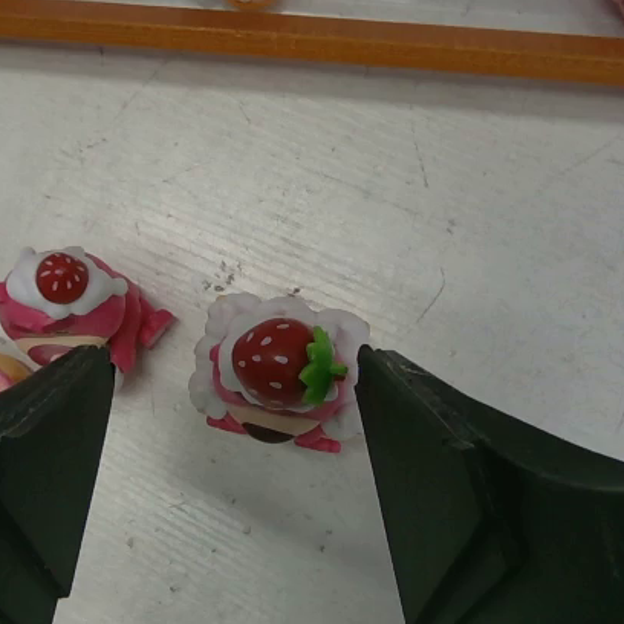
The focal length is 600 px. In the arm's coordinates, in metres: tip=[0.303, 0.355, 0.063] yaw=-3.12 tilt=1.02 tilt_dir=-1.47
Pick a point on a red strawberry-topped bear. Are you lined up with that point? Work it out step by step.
Red strawberry-topped bear: pixel (282, 358)
Where the gripper would land, going straight down: (225, 336)
Error right in the image ~ 0.015 m
Error up in the image ~ -0.004 m
Image right, in the arm's axes = (cos(yaw), sin(yaw)) = (cos(-3.12), sin(-3.12)) = (-1.000, -0.022)
Image up, in the arm's axes = (-sin(yaw), cos(yaw)) = (0.022, -1.000)
Move = error right * image right + error up * image up = 0.015 * (-1.000, -0.022) + (-0.004) * (0.022, -1.000) = (-0.015, 0.004) m
Goal = tip + move = (0.303, 0.355) + (-0.015, 0.004) = (0.288, 0.359) m
Distance to move = sqrt((-0.015)**2 + 0.004**2) = 0.016 m
Lined up (within 0.02 m)? 0.016 < 0.02, so yes
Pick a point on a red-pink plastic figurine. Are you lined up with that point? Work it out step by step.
Red-pink plastic figurine: pixel (61, 300)
Where the gripper would land, going straight down: (225, 336)
Error right in the image ~ -0.042 m
Error up in the image ~ 0.010 m
Image right, in the arm's axes = (cos(yaw), sin(yaw)) = (cos(-3.12), sin(-3.12)) = (-1.000, -0.022)
Image up, in the arm's axes = (-sin(yaw), cos(yaw)) = (0.022, -1.000)
Move = error right * image right + error up * image up = -0.042 * (-1.000, -0.022) + 0.010 * (0.022, -1.000) = (0.042, -0.009) m
Goal = tip + move = (0.303, 0.355) + (0.042, -0.009) = (0.345, 0.346) m
Distance to move = sqrt(0.042**2 + (-0.009)**2) = 0.043 m
Lined up (within 0.02 m)? 0.043 >= 0.02, so no
